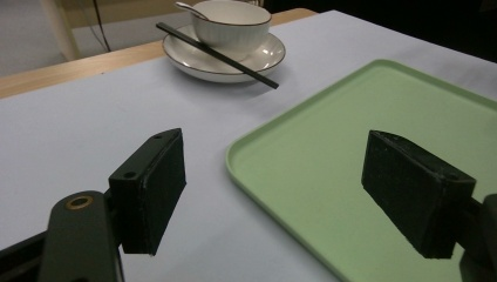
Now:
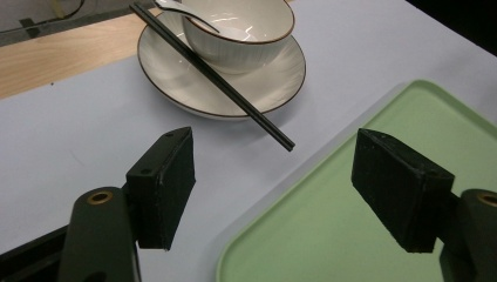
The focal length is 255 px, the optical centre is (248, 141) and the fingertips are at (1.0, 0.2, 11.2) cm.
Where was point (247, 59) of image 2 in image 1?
[240, 38]
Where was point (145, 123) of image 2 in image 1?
[169, 90]
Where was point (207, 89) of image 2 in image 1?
[213, 65]
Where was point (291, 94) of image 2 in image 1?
[276, 62]
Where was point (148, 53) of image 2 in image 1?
[169, 49]
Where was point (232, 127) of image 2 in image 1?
[233, 91]
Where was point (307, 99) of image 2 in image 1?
[291, 74]
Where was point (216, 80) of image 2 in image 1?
[219, 56]
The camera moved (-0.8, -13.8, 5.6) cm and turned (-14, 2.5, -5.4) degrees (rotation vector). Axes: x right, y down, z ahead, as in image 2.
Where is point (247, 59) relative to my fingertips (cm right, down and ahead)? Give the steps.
Same point in image 1: (240, 38)
Lens distortion: small
Corrected for the turn = (240, 38) rotated by (14, -2.5, 5.4) degrees = (241, -45)
Parallax in y = -45 − 59 = -104 px
Pixels from centre = -45 − 141 = -186 px
Depth = (focal length × move down − pixels from centre × move ahead) ÷ parallax = (255 × (-13.8) − (-186) × 5.6) ÷ (-104) = (-3519 − (-1041.6)) ÷ (-104) = -2477.4 ÷ (-104) = 23.8 cm
Right of the camera = (x − centre x) × depth ÷ focal length = (247 − 248) × 23.8 ÷ 255 = -0.1 cm
Down from the camera = (y − centre y) × depth ÷ focal length = (59 − 141) × 23.8 ÷ 255 = -7.7 cm
From the fingertips = (right, down, depth) − fingertips = (-0.1, -7.7, 23.8) − (1.0, 0.2, 11.2) = (-1.1, -7.9, 12.6) cm
Between the fingers? no
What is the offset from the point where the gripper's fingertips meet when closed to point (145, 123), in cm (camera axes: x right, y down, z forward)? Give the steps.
Same point in image 1: (169, 90)
Lens distortion: small
Corrected for the turn = (169, 90) rotated by (14, -2.5, 5.4) degrees = (158, 10)
Parallax in y = 10 − 123 = -113 px
Pixels from centre = 10 − 141 = -131 px
Depth = (focal length × move down − pixels from centre × move ahead) ÷ parallax = (255 × (-13.8) − (-131) × 5.6) ÷ (-113) = (-3519 − (-733.6)) ÷ (-113) = -2785.4 ÷ (-113) = 24.6 cm
Right of the camera = (x − centre x) × depth ÷ focal length = (145 − 248) × 24.6 ÷ 255 = -9.9 cm
Down from the camera = (y − centre y) × depth ÷ focal length = (123 − 141) × 24.6 ÷ 255 = -1.7 cm
From the fingertips = (right, down, depth) − fingertips = (-9.9, -1.7, 24.6) − (1.0, 0.2, 11.2) = (-10.9, -1.9, 13.4) cm
Between the fingers? no
